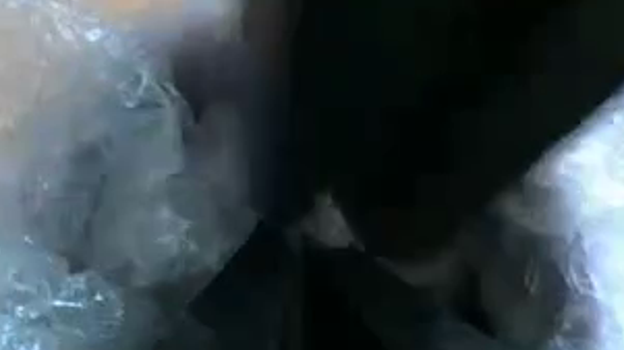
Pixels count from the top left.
<question>Report the depth difference of pixel [162, 34] with respect to pixel [444, 38]. In cm, please. Digits only.</question>
<answer>8.0</answer>
<question>What depth would a depth sensor at the camera report for pixel [282, 293], in cm? Digits only.</question>
<answer>8.2</answer>
<question>I'd like the distance from the camera to pixel [324, 160]. In cm, please. Digits only.</question>
<answer>8.9</answer>
<question>What's the straight distance from pixel [444, 38] over to pixel [282, 293], in cm? Digits only.</question>
<answer>3.5</answer>
